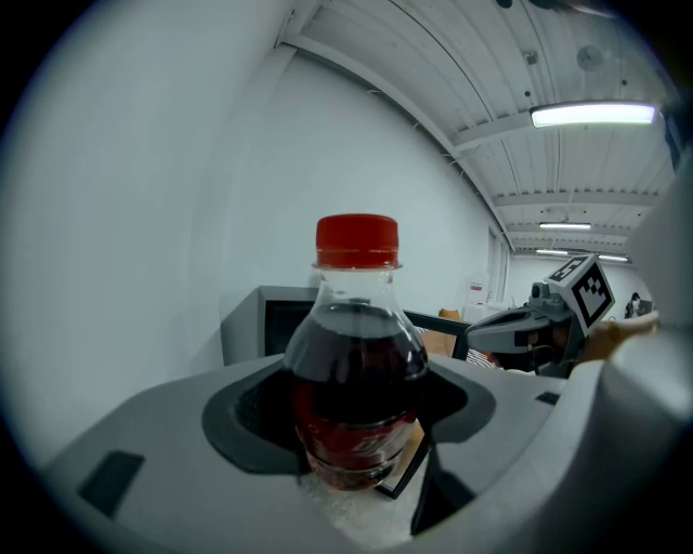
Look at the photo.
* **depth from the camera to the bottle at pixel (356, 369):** 7.1 centimeters.
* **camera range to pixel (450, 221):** 178.7 centimeters.
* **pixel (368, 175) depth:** 107.4 centimeters.
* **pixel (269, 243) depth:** 76.8 centimeters.
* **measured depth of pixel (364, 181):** 105.8 centimeters.
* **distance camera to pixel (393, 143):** 119.4 centimeters.
